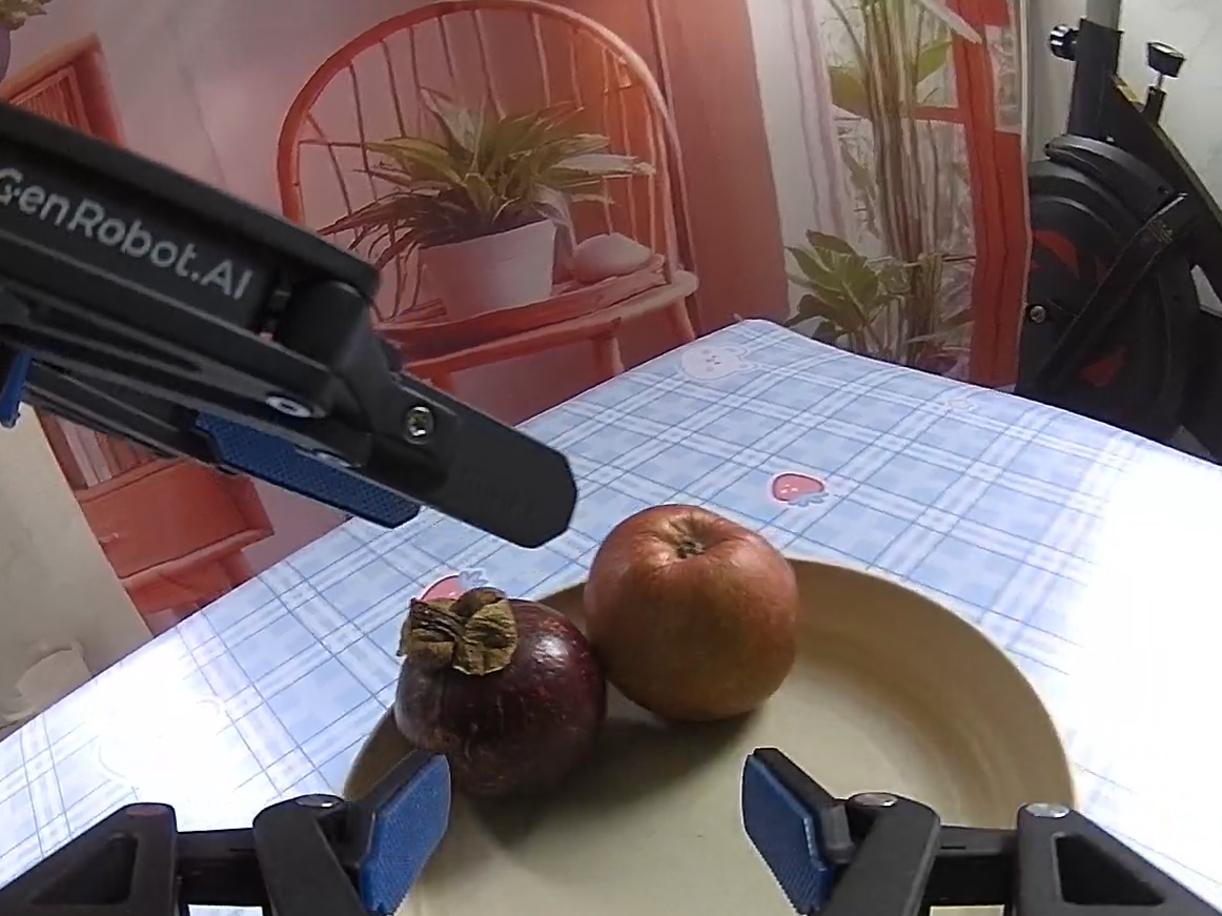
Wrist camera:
Width of the red apple greater than 2 centimetres? (yes/no) Yes.
For this image, determine the depth of the red apple. Use cm. Reply in plain English. By my estimate, the red apple is 21.0 centimetres from the camera.
What's the distance to the cream plate from the camera position? Use cm. Reply in plain English. The camera is separated from the cream plate by 20.3 centimetres.
Where along the depth axis is the exercise bike, counting from the camera? Use cm. Reply in plain English. The photo places the exercise bike at a depth of 91.2 centimetres.
